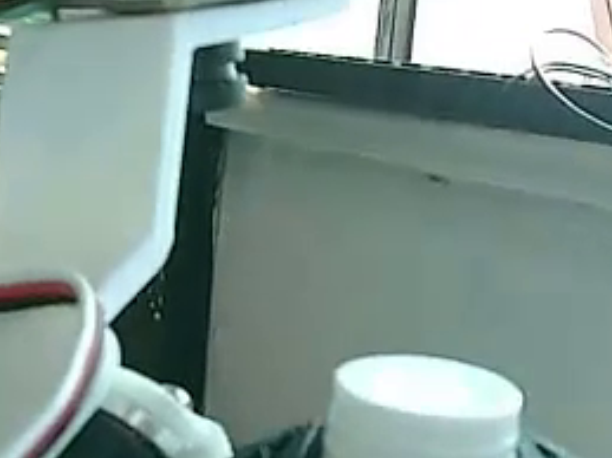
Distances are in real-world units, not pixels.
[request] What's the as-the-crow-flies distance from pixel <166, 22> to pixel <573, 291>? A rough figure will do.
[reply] ~43 cm
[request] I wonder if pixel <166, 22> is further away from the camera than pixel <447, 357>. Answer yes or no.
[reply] no
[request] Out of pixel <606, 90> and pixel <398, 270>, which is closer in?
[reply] pixel <606, 90>
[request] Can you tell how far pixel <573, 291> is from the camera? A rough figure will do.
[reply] ~54 cm
